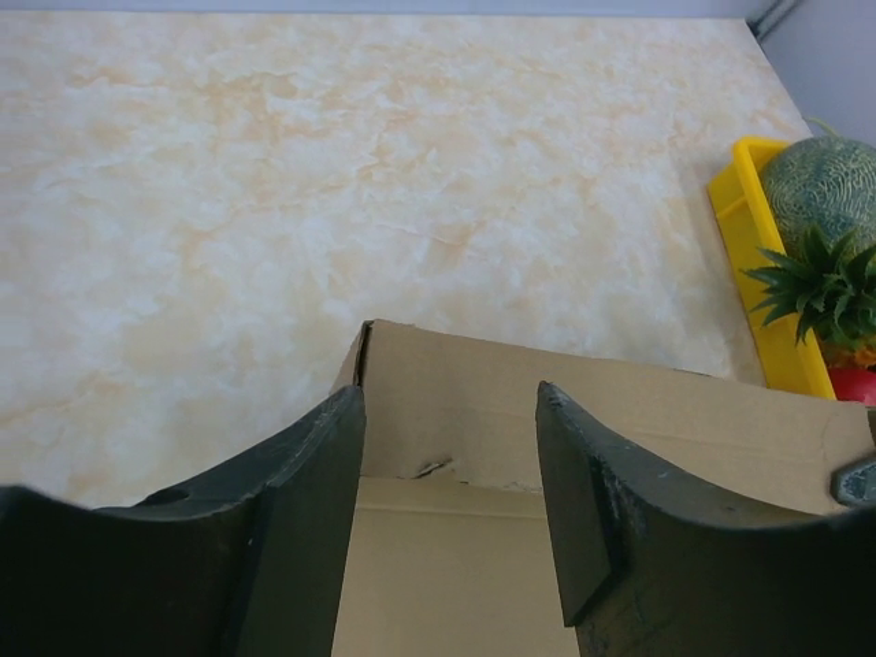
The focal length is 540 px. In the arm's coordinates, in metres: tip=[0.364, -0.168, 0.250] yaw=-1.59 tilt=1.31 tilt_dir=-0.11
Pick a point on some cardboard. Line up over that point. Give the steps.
Cardboard: at (448, 397)
Spot straight below the gripper: (406, 437)
Error right in the picture ≈ 0.015 m
Error up in the picture ≈ 0.015 m
Picture right, in the arm's axes = (cos(yaw), sin(yaw)) = (cos(-1.59), sin(-1.59)) = (-0.019, -1.000)
Picture up, in the arm's axes = (-sin(yaw), cos(yaw)) = (1.000, -0.019)
Move = error right × picture right + error up × picture up = 0.015 × (-0.019, -1.000) + 0.015 × (1.000, -0.019) = (0.015, -0.015) m
Target = tip + move = (0.364, -0.168) + (0.015, -0.015) = (0.379, -0.183) m
Length of the move = √(0.015² + (-0.015)²) = 0.021 m
Lined up to begin with (within 0.02 m)? 0.021 ≥ 0.02, so no
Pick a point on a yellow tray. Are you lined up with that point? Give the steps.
Yellow tray: at (791, 366)
Spot straight below the gripper: (406, 437)
Error right in the picture ≈ 0.376 m
Error up in the picture ≈ 0.120 m
Picture right, in the arm's axes = (cos(yaw), sin(yaw)) = (cos(-1.59), sin(-1.59)) = (-0.019, -1.000)
Picture up, in the arm's axes = (-sin(yaw), cos(yaw)) = (1.000, -0.019)
Move = error right × picture right + error up × picture up = 0.376 × (-0.019, -1.000) + 0.120 × (1.000, -0.019) = (0.113, -0.378) m
Target = tip + move = (0.364, -0.168) + (0.113, -0.378) = (0.477, -0.546) m
Length of the move = √(0.113² + (-0.378)²) = 0.395 m
Lined up (within 0.02 m)? 0.395 ≥ 0.02, so no
